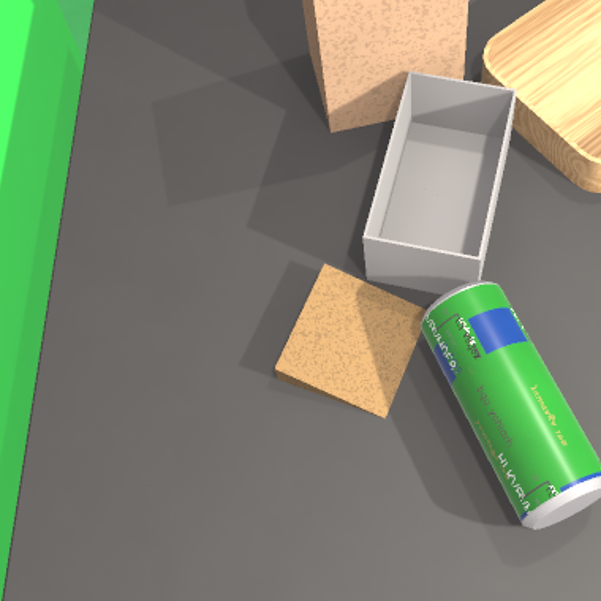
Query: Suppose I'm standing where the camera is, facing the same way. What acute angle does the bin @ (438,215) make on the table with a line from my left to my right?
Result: Approximately 75 degrees.
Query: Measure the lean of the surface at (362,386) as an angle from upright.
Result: Approximately 76 degrees.
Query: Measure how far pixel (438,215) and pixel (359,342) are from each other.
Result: Approximately 10 cm.
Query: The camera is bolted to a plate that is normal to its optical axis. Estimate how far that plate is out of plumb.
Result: Approximately 64 degrees.
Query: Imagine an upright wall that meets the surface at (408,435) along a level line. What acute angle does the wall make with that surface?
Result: Approximately 90 degrees.
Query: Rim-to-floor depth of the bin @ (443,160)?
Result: Approximately 5 cm.
